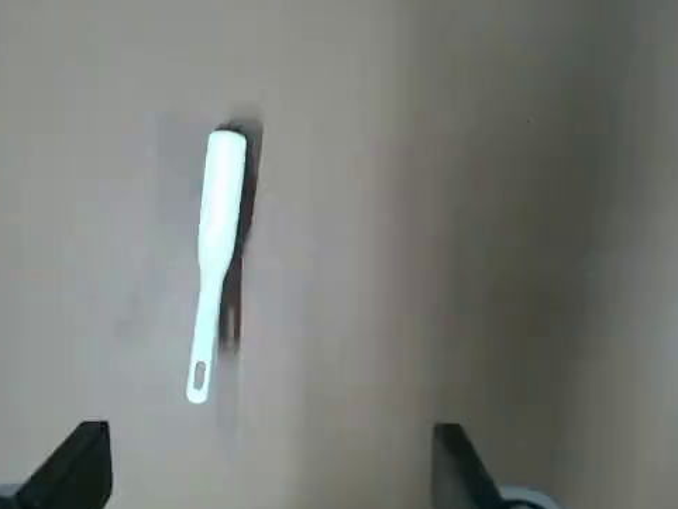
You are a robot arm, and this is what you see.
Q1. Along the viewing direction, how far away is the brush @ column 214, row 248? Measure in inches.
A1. Its depth is about 22.2 in.

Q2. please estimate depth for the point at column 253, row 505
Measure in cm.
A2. 65.8 cm, roughly.

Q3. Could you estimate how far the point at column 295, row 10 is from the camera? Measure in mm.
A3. The depth is 576 mm.

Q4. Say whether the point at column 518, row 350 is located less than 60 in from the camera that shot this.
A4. yes

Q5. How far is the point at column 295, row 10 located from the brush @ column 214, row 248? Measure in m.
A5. Best guess: 0.266 m.

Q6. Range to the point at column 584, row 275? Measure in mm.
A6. Looks like 633 mm.

